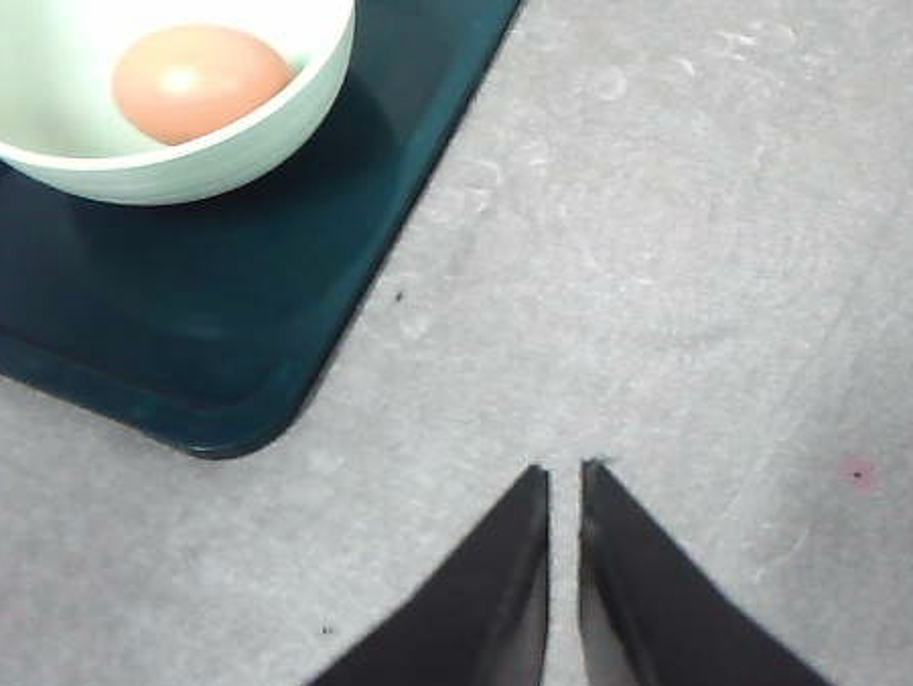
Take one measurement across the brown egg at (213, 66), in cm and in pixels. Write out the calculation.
Real size ≈ 5.3 cm
Opposite edges: (122, 112), (264, 41)
Size in pixels = √((264 - 122)² + (112 - 41)²) = 159 px
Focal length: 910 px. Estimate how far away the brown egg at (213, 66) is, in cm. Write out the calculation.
Depth = focal length × real size / size in pixels = 910 × 5.3 / 159 = 30.3 cm
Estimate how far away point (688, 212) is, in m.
0.33
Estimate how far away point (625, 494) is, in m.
0.12
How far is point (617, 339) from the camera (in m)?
0.30
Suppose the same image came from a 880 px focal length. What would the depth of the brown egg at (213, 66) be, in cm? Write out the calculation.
Depth = focal length × real size / size in pixels = 880 × 5.3 / 159 = 29.3 cm
